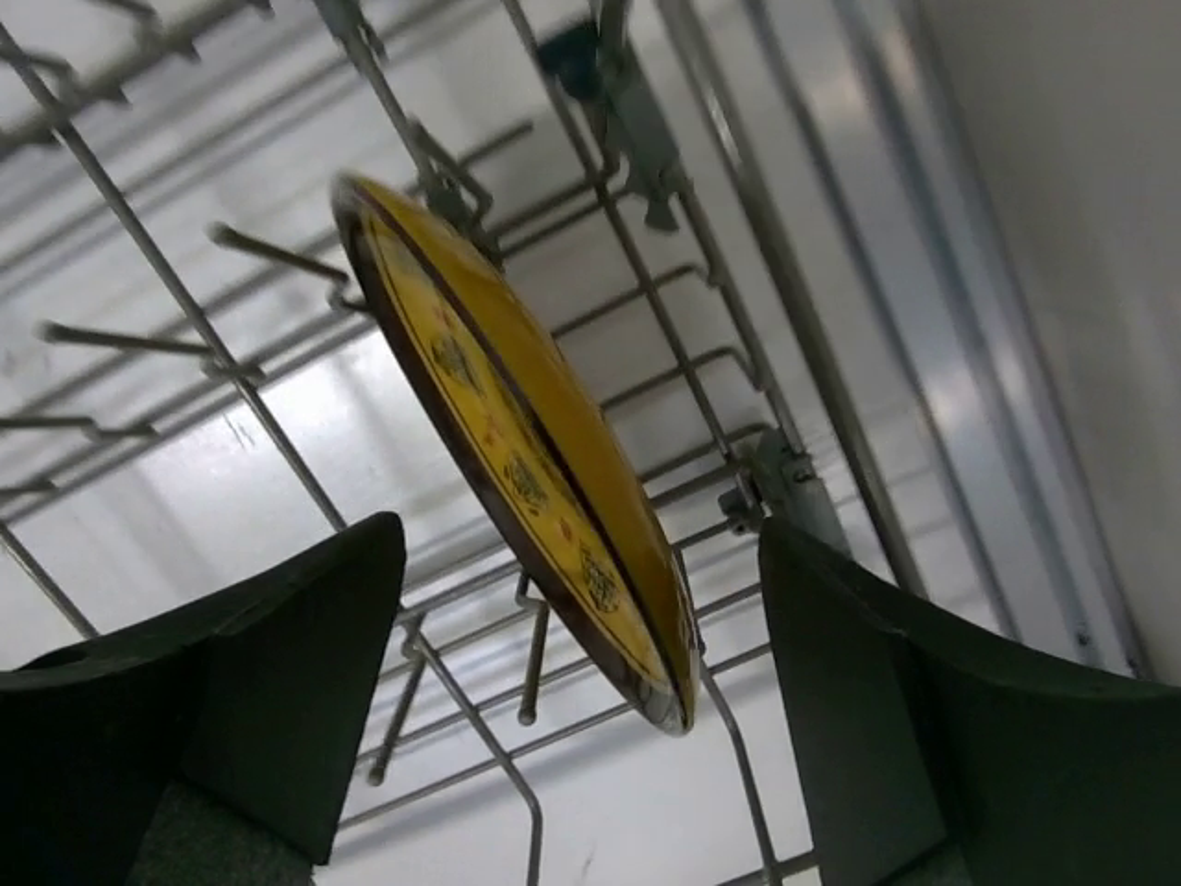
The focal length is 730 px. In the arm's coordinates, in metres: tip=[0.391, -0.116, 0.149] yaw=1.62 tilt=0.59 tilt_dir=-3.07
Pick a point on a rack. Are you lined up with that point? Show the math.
Rack: pixel (56, 130)
Where the gripper would land: (596, 397)
Offset right in the image: about -0.180 m
Offset up in the image: about 0.091 m
Image right, in the arm's axes = (cos(yaw), sin(yaw)) = (cos(1.62), sin(1.62)) = (-0.049, 0.999)
Image up, in the arm's axes = (-sin(yaw), cos(yaw)) = (-0.999, -0.049)
Move = offset right * image right + offset up * image up = -0.180 * (-0.049, 0.999) + 0.091 * (-0.999, -0.049) = (-0.082, -0.184) m
New position = tip + move = (0.391, -0.116) + (-0.082, -0.184) = (0.309, -0.300) m
Distance to move = sqrt((-0.082)^2 + (-0.184)^2) = 0.201 m
Lined up (within 0.02 m)? 0.201 >= 0.02, so no
